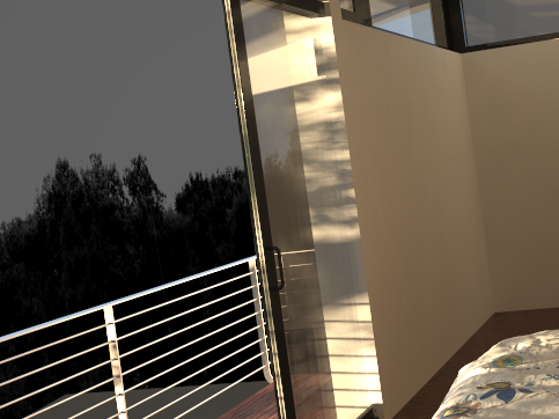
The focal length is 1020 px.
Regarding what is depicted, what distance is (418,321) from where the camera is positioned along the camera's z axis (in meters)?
5.67

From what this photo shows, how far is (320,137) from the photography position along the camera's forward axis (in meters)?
4.62

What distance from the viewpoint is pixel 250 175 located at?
389 cm

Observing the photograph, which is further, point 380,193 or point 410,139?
point 410,139

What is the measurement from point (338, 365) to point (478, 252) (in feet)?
10.2

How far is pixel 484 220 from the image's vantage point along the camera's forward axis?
763cm

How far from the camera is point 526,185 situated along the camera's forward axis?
24.6ft

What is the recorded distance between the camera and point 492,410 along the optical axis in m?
2.62

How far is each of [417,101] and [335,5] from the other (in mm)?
1435

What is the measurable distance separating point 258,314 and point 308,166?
7.00 feet

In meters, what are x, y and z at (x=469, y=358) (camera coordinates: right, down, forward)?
(1.15, 0.90, 6.16)

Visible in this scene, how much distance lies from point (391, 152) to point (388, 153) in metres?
0.07

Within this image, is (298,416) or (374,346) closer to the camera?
(298,416)

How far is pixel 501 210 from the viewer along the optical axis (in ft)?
24.9

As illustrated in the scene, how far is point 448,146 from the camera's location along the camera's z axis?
22.5 ft

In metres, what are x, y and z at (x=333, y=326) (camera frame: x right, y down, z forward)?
(0.24, 0.52, 4.51)

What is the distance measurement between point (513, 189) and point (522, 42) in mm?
1103

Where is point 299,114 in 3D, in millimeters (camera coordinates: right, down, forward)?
(86, -411, 4406)

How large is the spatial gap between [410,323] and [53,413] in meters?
35.7

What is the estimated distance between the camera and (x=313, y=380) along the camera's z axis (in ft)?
13.8

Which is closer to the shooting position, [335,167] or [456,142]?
[335,167]

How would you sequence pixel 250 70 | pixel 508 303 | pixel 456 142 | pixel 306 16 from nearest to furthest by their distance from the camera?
pixel 250 70
pixel 306 16
pixel 456 142
pixel 508 303

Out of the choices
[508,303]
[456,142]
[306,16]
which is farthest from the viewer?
[508,303]
